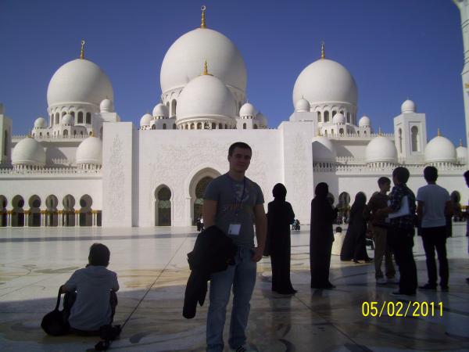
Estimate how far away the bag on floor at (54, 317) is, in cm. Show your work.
Opposite edges: (59, 289), (68, 331)
Physical size: about 27.8 cm
Apparent size = sqrt((68 - 59)^2 + (331 - 289)^2) = 43 px
Focal length: about 430 px
Depth = focal length * physical size / apparent size = 430 * 27.8 / 43 = 278.0 cm
